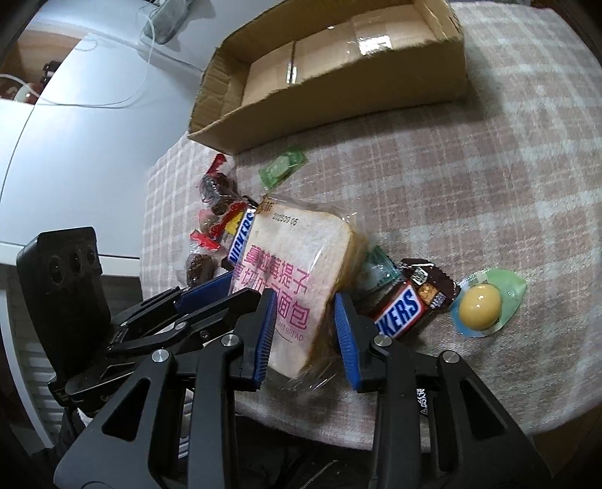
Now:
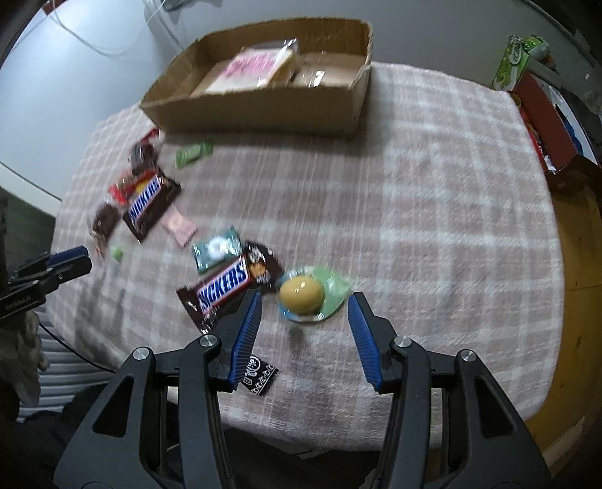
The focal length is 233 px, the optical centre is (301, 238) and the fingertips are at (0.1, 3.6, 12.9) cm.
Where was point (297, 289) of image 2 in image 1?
[478, 305]
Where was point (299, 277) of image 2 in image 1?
[474, 288]
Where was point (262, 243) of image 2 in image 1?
[421, 258]
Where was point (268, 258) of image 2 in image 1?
[437, 277]
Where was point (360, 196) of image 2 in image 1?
[504, 169]
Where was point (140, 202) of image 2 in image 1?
[238, 243]
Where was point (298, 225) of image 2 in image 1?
[453, 224]
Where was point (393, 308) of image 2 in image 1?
[561, 292]
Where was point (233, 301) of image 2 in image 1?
[403, 337]
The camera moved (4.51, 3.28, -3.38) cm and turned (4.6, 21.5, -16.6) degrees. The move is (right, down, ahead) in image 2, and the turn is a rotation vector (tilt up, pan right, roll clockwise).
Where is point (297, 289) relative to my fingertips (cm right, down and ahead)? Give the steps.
Match in image 1: (478, 305)
Lens distortion: too large to triangulate
Estimated depth ≈ 15.1 cm
Right of the camera = (x − centre x) × depth / focal length = (297 − 301) × 15.1 / 233 = -0.3 cm
Down from the camera = (y − centre y) × depth / focal length = (289 − 238) × 15.1 / 233 = 3.3 cm
From the fingertips = (right, down, depth) − fingertips = (-0.3, 3.3, 15.1) − (0.1, 3.6, 12.9) = (-0.4, -0.3, 2.2) cm
If I closed now, would that point be between the fingertips? no
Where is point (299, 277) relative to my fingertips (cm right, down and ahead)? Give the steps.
Match in image 1: (474, 288)
Lens distortion: too large to triangulate
Estimated depth ≈ 15.7 cm
Right of the camera = (x − centre x) × depth / focal length = (299 − 301) × 15.7 / 233 = -0.1 cm
Down from the camera = (y − centre y) × depth / focal length = (277 − 238) × 15.7 / 233 = 2.6 cm
From the fingertips = (right, down, depth) − fingertips = (-0.1, 2.6, 15.7) − (0.1, 3.6, 12.9) = (-0.2, -1.0, 2.8) cm
If I closed now, would that point be between the fingertips? no
